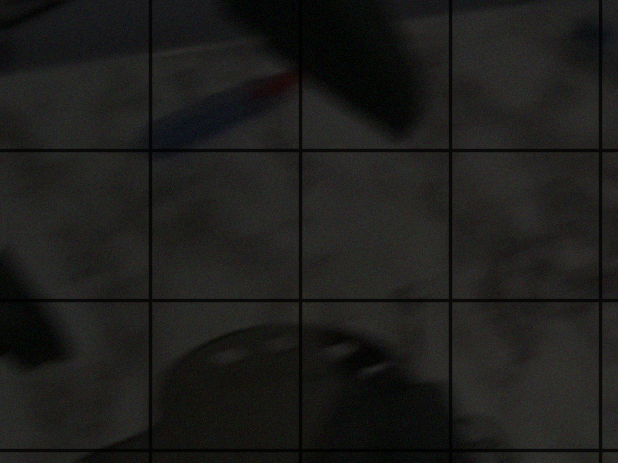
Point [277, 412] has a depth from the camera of 18.2 inches.
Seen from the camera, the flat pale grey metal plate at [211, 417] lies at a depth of 18.2 inches.
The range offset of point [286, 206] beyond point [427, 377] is 4.0 inches.
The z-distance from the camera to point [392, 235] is 22.2 inches.
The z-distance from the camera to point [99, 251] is 21.9 inches.
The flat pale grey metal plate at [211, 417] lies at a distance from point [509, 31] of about 17.2 inches.
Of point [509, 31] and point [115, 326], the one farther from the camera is point [509, 31].
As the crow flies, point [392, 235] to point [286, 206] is 2.7 inches.
